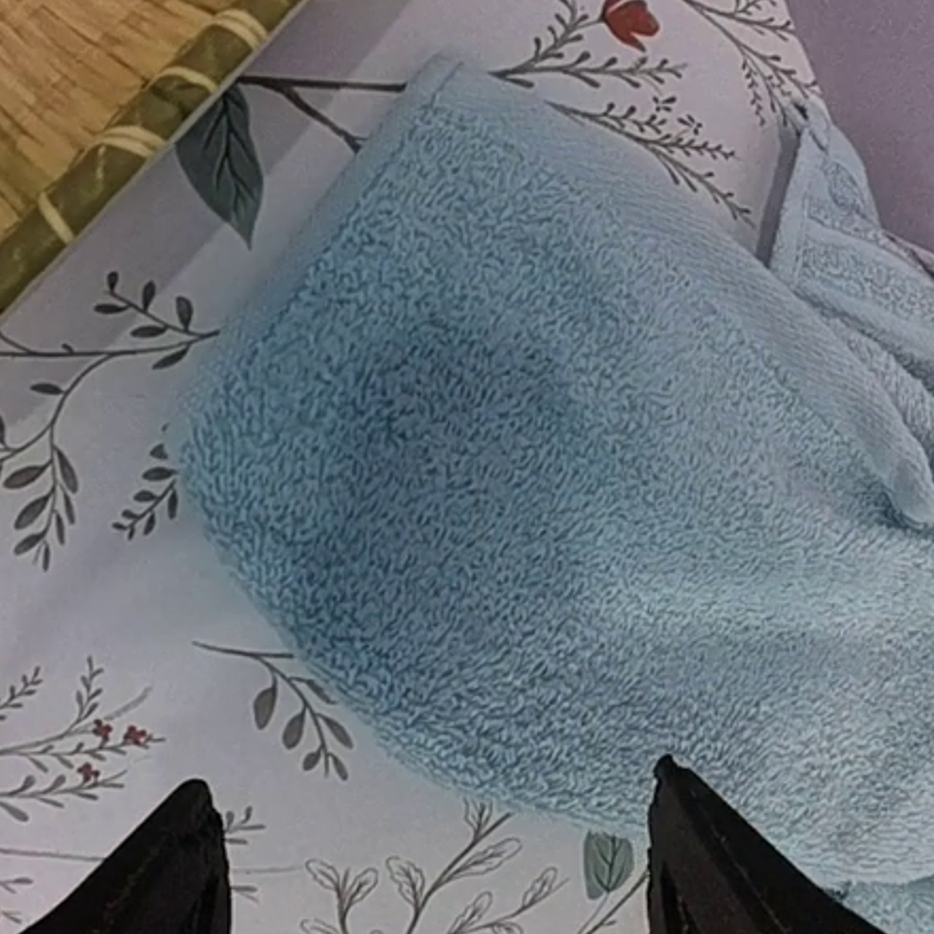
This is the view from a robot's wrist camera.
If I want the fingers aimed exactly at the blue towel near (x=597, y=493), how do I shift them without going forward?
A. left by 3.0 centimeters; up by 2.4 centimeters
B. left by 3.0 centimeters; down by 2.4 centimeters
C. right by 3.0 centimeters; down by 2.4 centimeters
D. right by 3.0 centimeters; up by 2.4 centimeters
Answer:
D. right by 3.0 centimeters; up by 2.4 centimeters
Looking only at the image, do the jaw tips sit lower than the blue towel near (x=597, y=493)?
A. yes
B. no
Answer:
A. yes
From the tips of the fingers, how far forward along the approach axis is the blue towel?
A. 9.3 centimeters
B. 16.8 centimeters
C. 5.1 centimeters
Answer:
C. 5.1 centimeters
